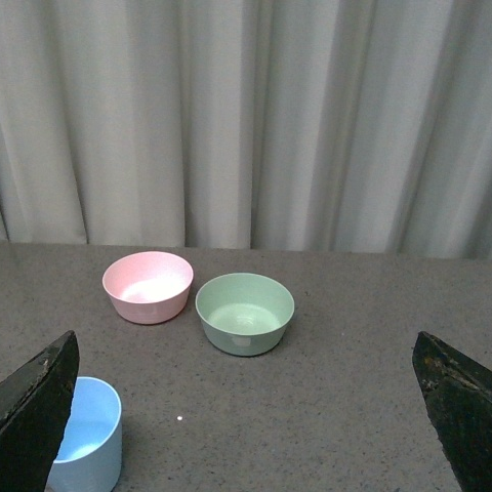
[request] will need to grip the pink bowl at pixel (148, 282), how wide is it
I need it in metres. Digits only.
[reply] 0.114
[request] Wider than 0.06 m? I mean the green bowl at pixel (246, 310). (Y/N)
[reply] Y
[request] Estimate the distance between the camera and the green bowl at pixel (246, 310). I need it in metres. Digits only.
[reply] 0.545
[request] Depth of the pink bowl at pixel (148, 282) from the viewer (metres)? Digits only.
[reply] 0.602
